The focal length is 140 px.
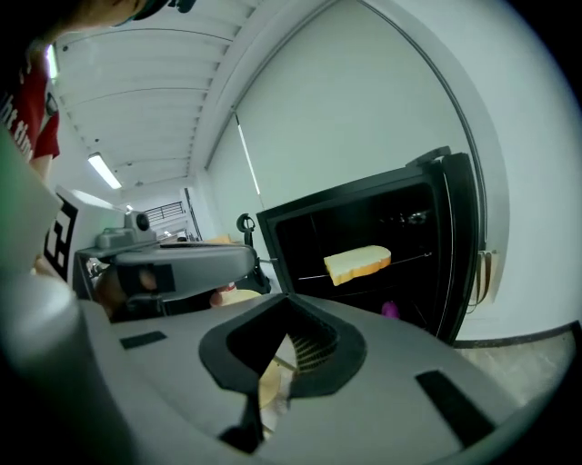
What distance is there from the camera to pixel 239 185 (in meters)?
1.79

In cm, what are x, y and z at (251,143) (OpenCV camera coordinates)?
(-42.8, -95.4, 135.3)

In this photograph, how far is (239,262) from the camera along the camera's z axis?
9.7 cm

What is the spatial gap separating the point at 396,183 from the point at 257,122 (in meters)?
1.51

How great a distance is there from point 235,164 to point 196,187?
187.9cm

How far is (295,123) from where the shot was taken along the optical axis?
3.036 ft

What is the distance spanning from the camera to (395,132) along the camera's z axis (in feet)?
1.76

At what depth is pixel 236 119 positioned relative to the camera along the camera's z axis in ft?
4.60

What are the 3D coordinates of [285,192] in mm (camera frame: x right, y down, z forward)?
(-45, -338, 1239)

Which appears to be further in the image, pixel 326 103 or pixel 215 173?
pixel 215 173

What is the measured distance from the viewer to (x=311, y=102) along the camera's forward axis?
76.9 cm

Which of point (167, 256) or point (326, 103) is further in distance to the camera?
point (326, 103)

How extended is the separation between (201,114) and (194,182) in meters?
1.93

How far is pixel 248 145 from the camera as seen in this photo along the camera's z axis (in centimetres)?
140.1

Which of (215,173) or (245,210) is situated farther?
(215,173)

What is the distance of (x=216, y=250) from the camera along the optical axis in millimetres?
90

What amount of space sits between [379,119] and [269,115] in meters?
0.96

